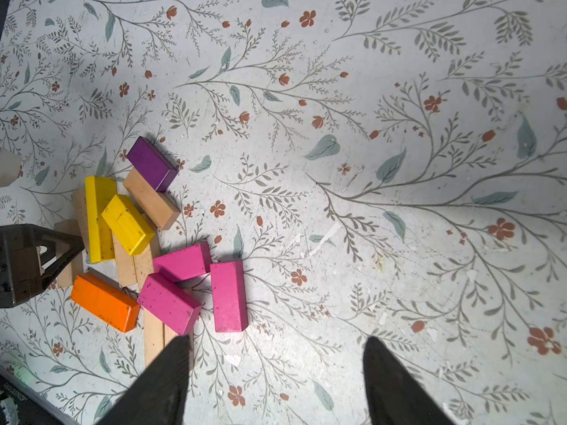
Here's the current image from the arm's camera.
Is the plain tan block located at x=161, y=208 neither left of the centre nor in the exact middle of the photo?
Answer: No
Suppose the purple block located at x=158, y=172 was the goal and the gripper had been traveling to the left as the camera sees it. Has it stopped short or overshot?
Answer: Stopped short
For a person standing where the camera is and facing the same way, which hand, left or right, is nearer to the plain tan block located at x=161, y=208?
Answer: Left
